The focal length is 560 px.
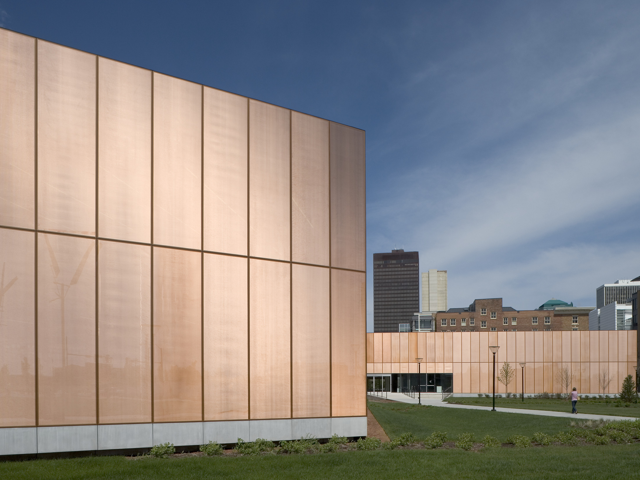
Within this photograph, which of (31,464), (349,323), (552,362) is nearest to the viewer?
(31,464)

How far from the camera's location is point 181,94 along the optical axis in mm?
16693

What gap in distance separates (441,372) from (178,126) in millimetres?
61978

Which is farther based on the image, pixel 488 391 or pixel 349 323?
pixel 488 391

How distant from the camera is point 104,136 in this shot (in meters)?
15.3

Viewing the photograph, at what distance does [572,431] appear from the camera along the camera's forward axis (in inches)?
786

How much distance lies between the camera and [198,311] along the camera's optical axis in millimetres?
16213

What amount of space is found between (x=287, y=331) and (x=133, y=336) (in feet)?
15.7

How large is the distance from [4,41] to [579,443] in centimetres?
2041

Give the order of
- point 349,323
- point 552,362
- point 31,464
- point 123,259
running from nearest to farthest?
point 31,464 → point 123,259 → point 349,323 → point 552,362

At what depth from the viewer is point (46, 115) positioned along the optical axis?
1453cm

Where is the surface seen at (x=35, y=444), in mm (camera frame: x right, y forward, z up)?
(-6859, 13614, -4933)

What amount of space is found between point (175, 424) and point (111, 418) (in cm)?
176

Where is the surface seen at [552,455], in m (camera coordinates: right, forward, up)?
(6.15, 14.69, -5.72)

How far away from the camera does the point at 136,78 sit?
16.0m

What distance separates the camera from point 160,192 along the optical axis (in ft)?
52.5

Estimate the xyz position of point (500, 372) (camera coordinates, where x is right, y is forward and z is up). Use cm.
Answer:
(2263, 6957, -1656)

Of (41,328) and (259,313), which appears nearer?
(41,328)

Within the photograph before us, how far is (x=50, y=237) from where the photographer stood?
46.6ft

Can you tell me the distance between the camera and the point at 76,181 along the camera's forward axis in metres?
14.7

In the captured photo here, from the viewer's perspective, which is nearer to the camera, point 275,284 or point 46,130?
point 46,130

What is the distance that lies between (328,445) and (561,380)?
61118 millimetres

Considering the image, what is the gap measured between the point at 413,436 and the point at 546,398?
49.5m
